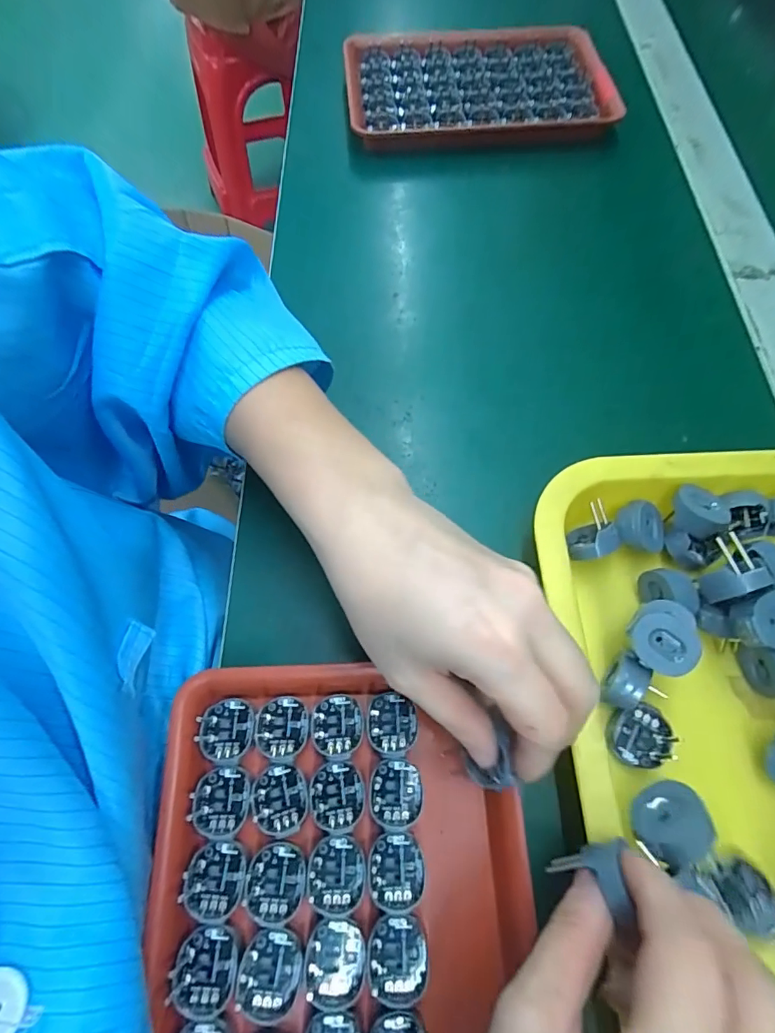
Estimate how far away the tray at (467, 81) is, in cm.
45.0
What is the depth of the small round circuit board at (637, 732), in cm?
23.1
